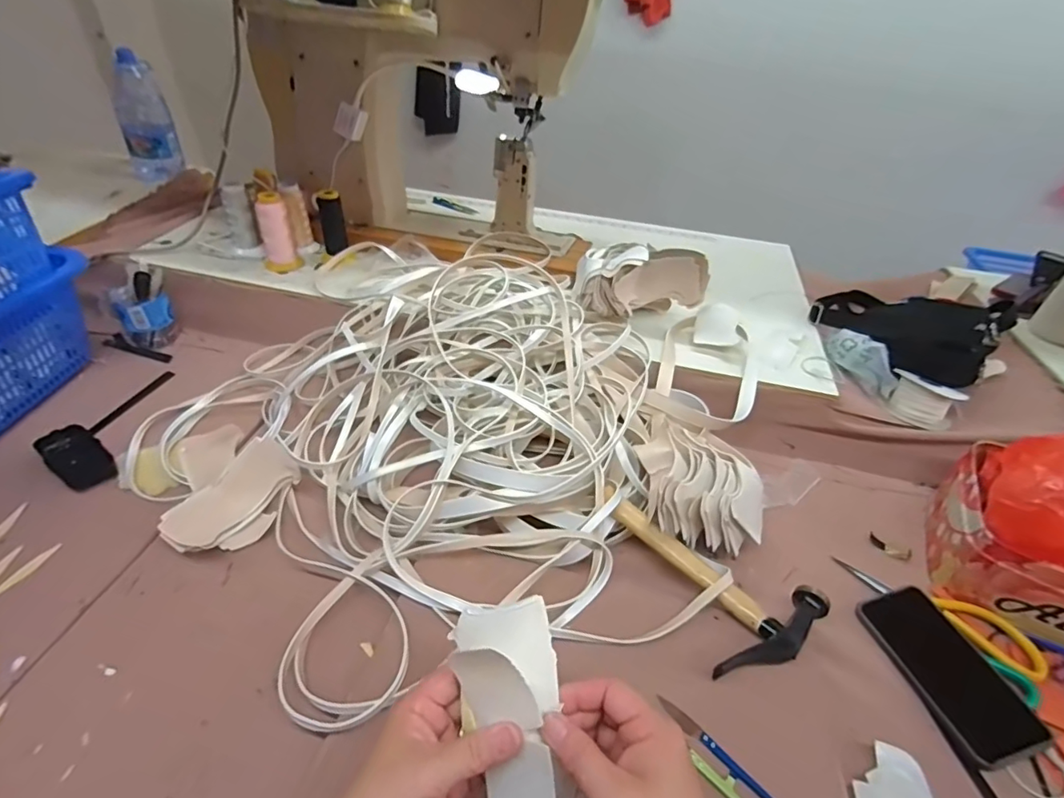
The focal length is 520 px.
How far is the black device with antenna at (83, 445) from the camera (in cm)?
70.6
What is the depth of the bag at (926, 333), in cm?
80.1
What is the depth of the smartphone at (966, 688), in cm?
50.7
